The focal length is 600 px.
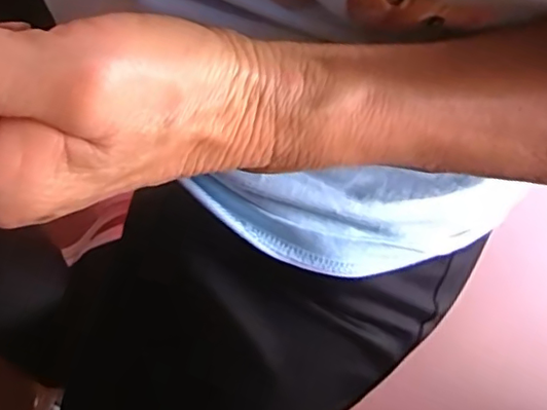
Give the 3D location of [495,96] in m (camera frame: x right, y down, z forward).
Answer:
(0.063, -0.033, 0.187)

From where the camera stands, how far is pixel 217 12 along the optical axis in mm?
219

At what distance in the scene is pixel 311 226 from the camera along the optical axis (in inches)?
11.86

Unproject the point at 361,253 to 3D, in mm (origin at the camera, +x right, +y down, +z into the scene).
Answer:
(39, 21, 310)

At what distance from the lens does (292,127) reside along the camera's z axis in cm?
17.6

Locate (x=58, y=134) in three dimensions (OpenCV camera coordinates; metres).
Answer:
(-0.053, -0.017, 0.139)

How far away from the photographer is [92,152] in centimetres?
14.2

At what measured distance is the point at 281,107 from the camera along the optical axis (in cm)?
17.3

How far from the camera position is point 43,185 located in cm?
14.2

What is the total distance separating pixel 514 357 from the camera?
3.922ft

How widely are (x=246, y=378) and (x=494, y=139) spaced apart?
10.98 inches

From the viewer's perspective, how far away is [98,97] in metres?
0.134

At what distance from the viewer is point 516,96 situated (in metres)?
0.187
